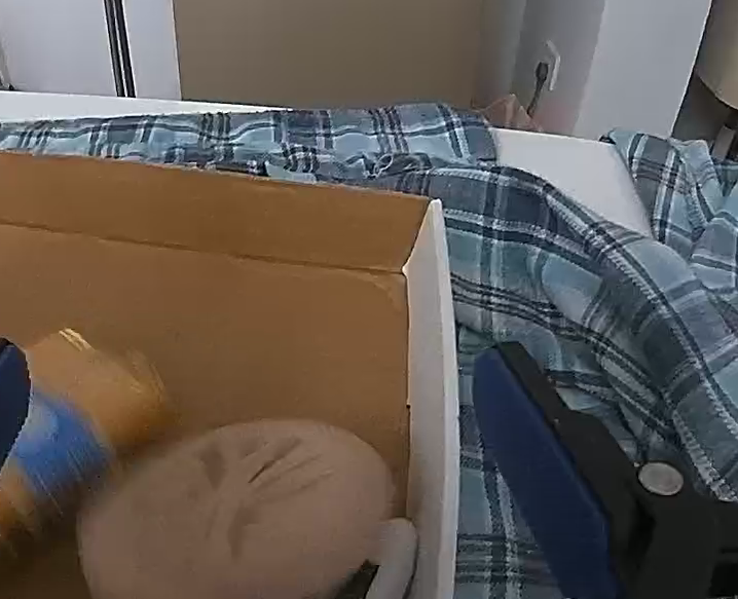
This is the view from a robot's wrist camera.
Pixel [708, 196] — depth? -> 299 mm
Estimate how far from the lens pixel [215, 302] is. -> 240 mm
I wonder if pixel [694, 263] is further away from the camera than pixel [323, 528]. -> yes
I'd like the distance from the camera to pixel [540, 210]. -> 265 mm
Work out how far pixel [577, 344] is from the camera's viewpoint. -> 234 mm
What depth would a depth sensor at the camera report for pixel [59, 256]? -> 244 mm
